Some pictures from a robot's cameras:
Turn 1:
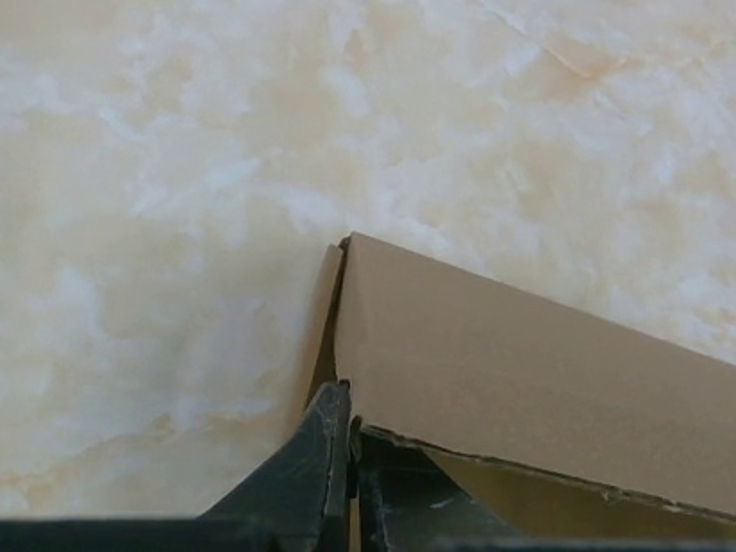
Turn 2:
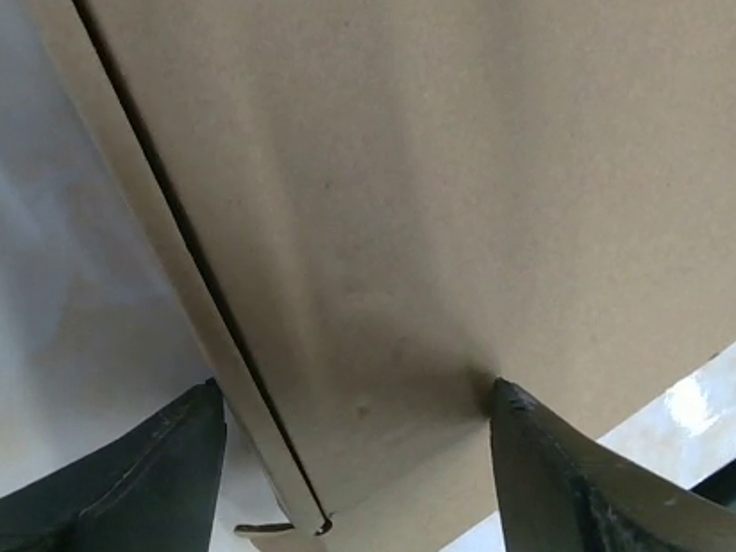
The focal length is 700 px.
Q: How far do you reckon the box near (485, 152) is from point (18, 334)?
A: roughly 9.2 centimetres
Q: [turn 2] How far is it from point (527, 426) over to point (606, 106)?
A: roughly 6.5 centimetres
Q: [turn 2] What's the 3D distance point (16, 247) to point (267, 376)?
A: roughly 5.1 centimetres
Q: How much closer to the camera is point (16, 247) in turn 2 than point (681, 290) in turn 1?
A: 18.6 centimetres
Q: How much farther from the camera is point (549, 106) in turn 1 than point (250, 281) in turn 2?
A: 20.9 centimetres
